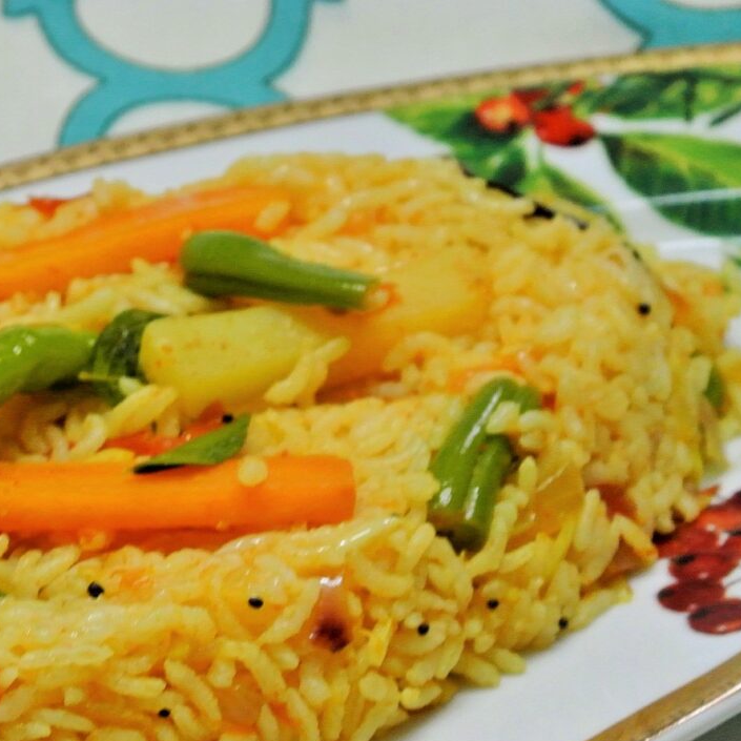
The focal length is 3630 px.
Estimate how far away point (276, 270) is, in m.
0.581
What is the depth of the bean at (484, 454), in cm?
55.3
